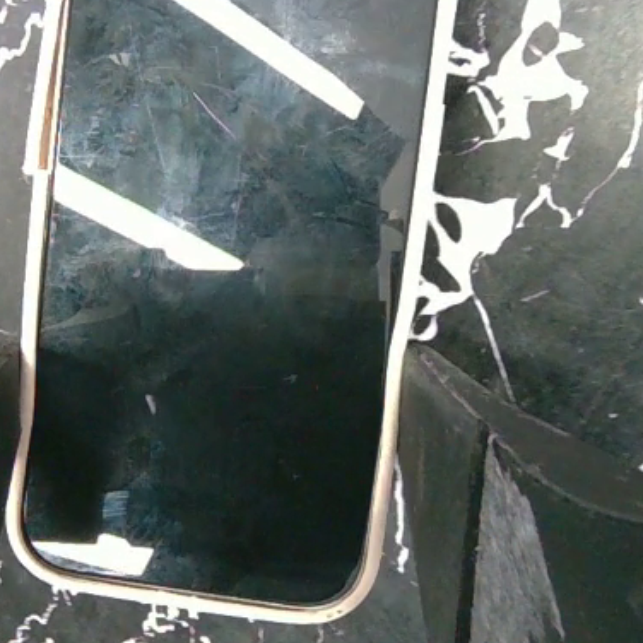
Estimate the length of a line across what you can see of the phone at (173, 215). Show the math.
Physical size ≈ 7.4 cm
Edge pixels: (34, 197), (420, 247)
Apparent size = √((420 − 34)² + (247 − 197)²) = 389 px
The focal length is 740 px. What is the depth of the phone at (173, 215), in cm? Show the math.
Distance = focal length × physical size / apparent size = 740 × 7.4 / 389 = 14.1 cm
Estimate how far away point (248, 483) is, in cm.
14.1
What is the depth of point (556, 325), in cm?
16.2
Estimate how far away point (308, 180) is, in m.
0.138
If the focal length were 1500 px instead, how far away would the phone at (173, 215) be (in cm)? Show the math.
Distance = focal length × physical size / apparent size = 1500 × 7.4 / 389 = 28.5 cm
